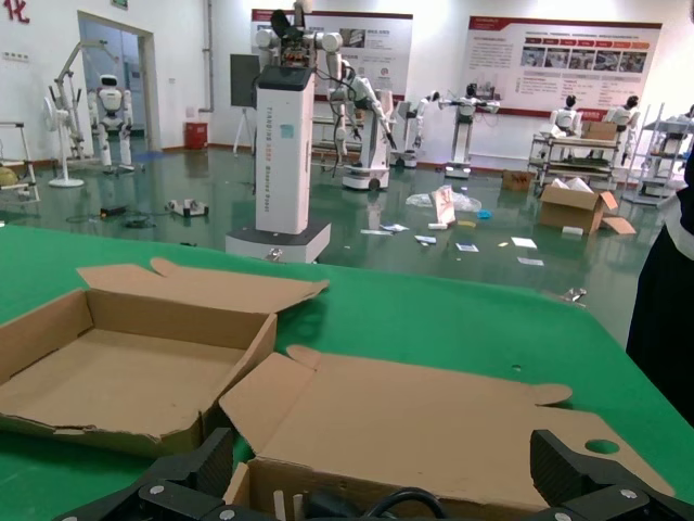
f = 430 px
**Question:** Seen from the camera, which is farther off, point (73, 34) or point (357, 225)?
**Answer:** point (73, 34)

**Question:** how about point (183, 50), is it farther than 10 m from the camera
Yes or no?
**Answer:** no

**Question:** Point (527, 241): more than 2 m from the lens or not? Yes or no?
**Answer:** yes

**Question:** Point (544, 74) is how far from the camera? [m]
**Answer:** 6.11

